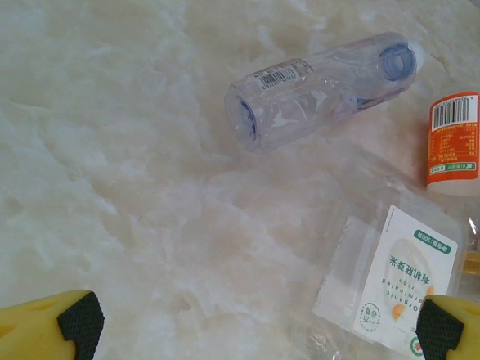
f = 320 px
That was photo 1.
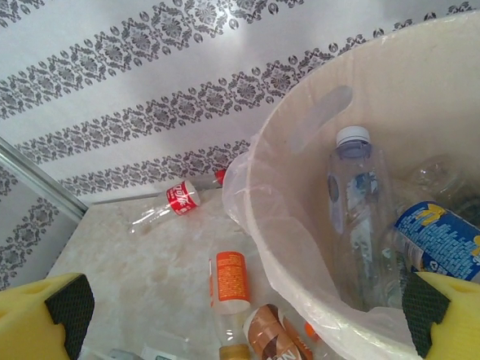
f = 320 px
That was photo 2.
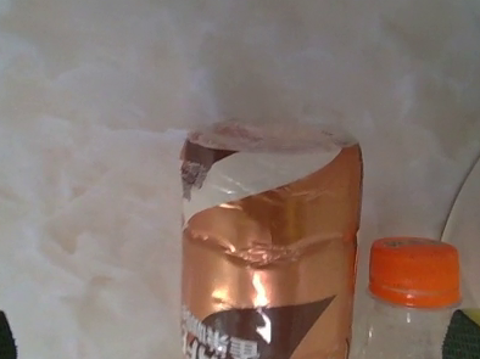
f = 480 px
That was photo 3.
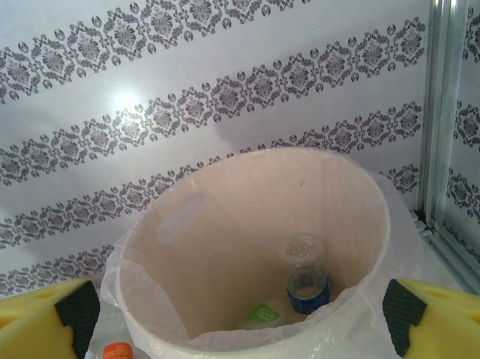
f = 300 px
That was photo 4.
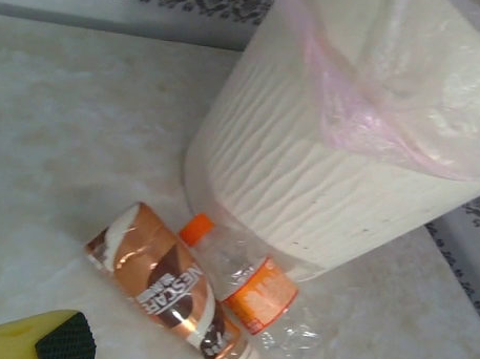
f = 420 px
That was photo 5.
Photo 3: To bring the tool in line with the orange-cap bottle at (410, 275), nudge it right.
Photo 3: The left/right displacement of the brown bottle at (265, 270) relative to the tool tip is 0.009 m to the right.
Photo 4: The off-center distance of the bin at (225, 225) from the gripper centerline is 0.021 m to the left.
